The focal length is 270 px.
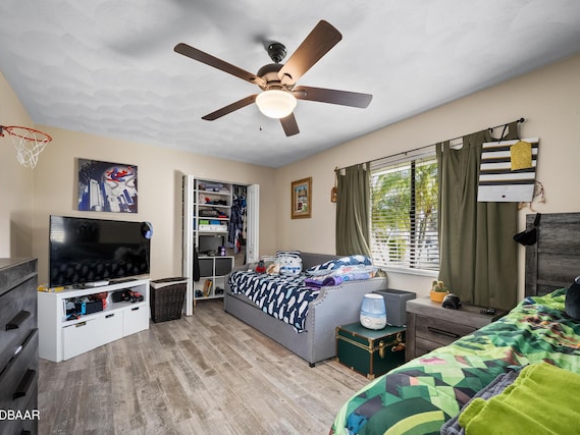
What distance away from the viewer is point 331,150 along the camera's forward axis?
4052 millimetres

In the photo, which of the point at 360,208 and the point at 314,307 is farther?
the point at 360,208

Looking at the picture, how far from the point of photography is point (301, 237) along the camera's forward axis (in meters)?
4.58

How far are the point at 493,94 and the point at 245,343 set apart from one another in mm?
3325

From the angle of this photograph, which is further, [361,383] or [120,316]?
[120,316]

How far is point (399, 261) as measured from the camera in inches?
123

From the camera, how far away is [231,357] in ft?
8.55

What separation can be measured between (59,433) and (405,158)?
11.7 feet

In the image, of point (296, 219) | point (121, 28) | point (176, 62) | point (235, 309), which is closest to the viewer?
point (121, 28)

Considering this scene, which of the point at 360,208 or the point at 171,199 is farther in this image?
the point at 171,199

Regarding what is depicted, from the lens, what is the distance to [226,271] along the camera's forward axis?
4.76 metres

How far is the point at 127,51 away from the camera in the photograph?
192cm

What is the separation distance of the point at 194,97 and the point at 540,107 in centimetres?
286

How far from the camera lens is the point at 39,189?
325 cm

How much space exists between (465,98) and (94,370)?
13.5ft

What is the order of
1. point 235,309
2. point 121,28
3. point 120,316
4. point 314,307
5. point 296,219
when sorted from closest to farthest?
point 121,28
point 314,307
point 120,316
point 235,309
point 296,219

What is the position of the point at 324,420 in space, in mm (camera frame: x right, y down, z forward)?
(220, 1302, 1758)

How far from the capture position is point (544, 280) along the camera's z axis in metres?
2.04

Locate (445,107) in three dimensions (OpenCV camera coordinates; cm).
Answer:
(151, -107, 269)

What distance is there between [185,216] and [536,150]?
3.86 metres

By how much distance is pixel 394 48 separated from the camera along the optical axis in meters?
1.90

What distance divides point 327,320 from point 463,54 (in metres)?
2.35

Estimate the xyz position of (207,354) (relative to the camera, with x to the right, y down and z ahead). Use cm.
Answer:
(-82, 134, 266)
